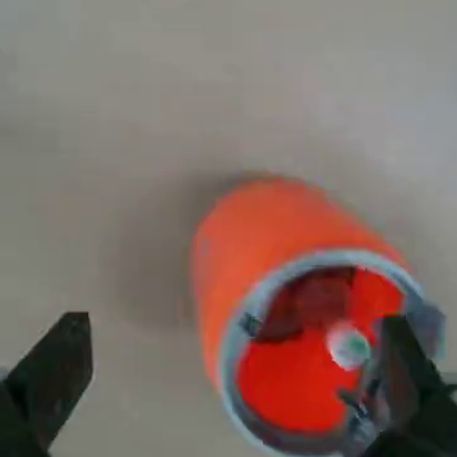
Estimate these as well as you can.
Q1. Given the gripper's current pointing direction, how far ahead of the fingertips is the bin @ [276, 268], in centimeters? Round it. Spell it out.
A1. Eighteen centimetres.

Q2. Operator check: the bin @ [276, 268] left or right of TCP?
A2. Right.

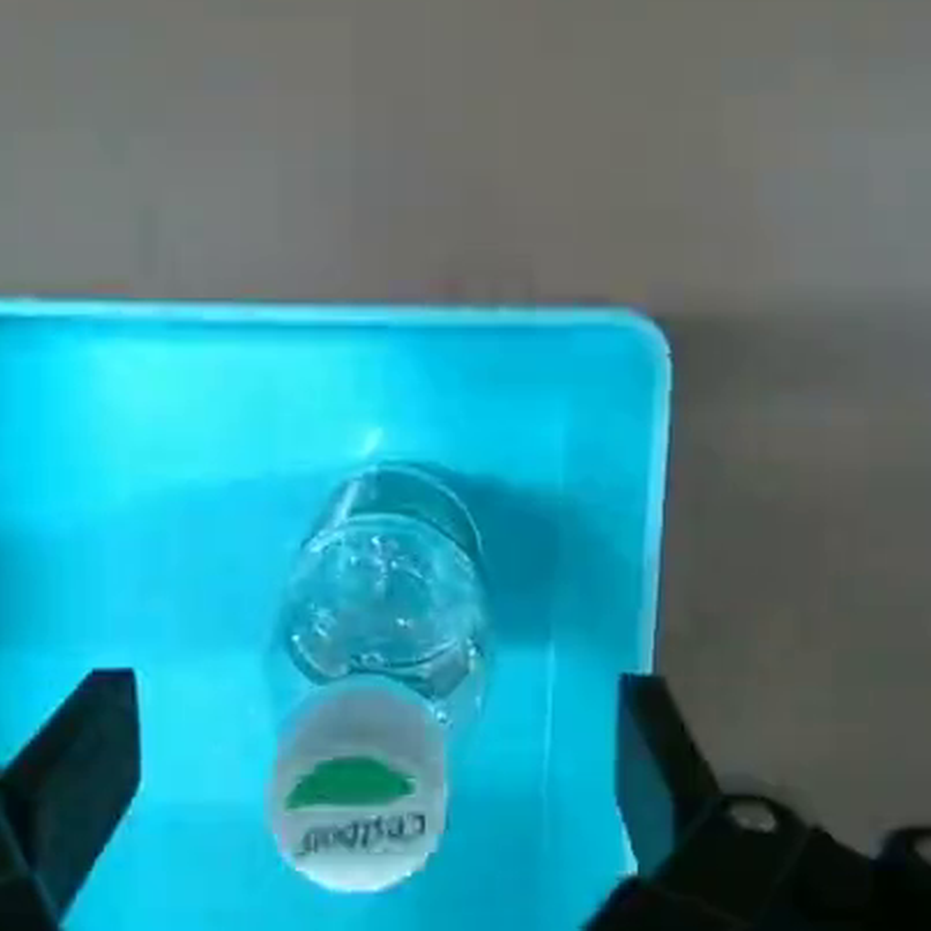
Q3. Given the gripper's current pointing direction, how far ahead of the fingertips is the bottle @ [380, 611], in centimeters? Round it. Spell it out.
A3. Five centimetres.

